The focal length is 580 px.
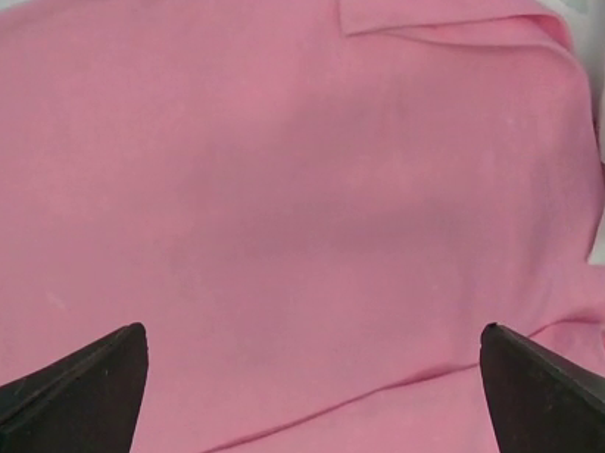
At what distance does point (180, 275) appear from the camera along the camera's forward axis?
0.27m

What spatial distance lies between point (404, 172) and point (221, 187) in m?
0.08

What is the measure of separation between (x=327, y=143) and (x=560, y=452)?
16.7 centimetres

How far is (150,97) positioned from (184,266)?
75 millimetres

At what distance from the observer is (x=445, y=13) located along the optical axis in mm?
224

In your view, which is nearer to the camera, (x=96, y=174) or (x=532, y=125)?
(x=532, y=125)

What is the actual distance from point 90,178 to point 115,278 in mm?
47

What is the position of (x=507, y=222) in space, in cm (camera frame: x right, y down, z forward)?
(8.6, -0.1, 24.1)

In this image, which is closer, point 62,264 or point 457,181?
point 457,181

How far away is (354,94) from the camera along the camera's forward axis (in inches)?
9.34

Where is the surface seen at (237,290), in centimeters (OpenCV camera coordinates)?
(-2.9, 2.9, 26.4)

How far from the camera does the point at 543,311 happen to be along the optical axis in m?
0.25

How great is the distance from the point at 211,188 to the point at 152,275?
0.05 m

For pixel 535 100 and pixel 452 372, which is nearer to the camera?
pixel 535 100

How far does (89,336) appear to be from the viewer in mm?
279

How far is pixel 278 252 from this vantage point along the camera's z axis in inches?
10.13

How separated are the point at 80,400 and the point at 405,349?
0.18 m

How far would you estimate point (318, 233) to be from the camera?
25.3 cm

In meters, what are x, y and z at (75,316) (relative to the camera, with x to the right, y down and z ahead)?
(-0.109, 0.044, 0.278)

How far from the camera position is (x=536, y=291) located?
0.813ft

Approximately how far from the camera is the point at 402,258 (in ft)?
0.82
